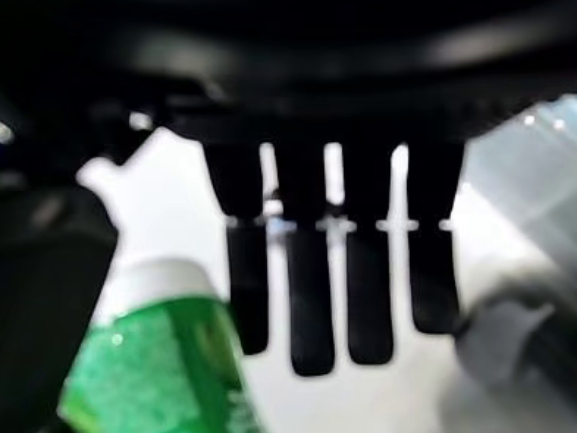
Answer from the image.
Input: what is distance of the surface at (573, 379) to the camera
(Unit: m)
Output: Depth: 0.134 m.
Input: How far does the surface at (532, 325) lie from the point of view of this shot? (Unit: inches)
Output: It's about 5.8 in away.
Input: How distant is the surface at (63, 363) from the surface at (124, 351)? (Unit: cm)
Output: Around 2.5 cm.
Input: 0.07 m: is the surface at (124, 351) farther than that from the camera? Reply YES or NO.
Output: YES
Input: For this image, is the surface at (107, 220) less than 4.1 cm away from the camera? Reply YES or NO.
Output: NO
